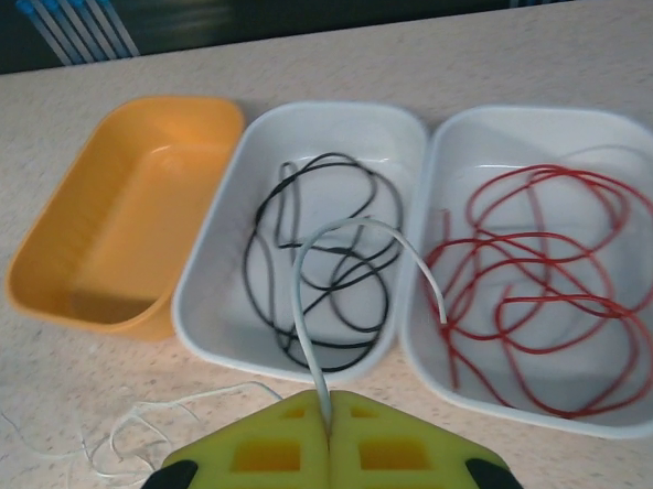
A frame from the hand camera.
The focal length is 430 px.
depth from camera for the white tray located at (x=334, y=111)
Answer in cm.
Looks like 39 centimetres.
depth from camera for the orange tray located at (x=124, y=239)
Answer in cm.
Looks like 43 centimetres.
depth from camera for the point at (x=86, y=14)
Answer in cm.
Looks like 56 centimetres.
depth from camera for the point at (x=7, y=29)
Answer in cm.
Looks like 58 centimetres.
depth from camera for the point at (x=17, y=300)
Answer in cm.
Looks like 34 centimetres.
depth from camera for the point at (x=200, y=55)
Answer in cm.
Looks like 58 centimetres.
